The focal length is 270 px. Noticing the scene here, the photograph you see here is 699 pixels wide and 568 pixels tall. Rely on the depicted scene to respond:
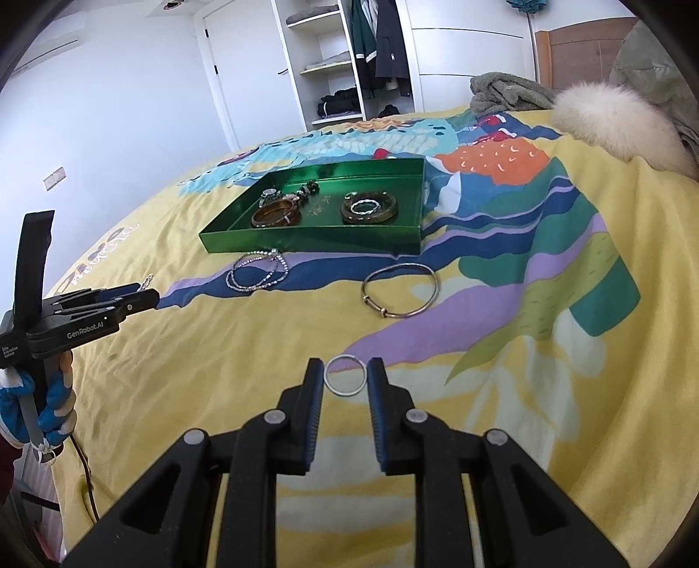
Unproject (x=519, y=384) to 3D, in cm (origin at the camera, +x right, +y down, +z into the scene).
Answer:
(10.7, 5.6, 13.3)

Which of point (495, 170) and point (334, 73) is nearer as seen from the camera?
point (495, 170)

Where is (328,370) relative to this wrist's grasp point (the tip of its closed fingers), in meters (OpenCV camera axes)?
(-0.013, 0.018, 0.056)

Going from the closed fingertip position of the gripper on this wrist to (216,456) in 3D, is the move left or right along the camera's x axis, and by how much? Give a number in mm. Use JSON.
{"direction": "left", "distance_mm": 40}

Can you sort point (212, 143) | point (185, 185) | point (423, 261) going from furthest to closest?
1. point (212, 143)
2. point (185, 185)
3. point (423, 261)

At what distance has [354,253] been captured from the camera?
28.6 cm

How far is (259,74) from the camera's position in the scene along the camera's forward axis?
1.66 metres

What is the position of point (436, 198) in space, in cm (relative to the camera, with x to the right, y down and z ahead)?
(11.7, -12.4, 31.9)

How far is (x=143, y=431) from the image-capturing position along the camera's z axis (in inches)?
6.64

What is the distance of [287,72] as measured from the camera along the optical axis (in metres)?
1.62

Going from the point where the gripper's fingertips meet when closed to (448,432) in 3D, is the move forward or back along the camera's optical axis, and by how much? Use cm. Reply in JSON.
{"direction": "back", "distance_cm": 6.1}

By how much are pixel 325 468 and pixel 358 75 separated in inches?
69.77

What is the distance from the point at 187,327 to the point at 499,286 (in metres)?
0.31

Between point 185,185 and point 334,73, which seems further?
point 334,73

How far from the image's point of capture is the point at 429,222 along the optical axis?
11.35 inches

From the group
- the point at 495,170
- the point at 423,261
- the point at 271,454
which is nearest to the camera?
the point at 271,454

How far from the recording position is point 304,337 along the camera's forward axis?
21.6 centimetres

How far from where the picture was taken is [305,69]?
4.231ft

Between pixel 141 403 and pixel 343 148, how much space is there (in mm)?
630

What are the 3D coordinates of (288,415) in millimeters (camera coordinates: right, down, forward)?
(-19, 40, 80)

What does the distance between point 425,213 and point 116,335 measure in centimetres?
45.1

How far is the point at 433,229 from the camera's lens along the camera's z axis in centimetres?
27.6

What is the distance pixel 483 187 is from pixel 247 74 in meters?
2.51

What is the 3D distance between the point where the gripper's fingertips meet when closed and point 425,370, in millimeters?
66

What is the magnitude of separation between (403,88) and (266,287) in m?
1.74

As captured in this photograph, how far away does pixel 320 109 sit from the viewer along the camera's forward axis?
1523mm

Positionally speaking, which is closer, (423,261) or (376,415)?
(376,415)
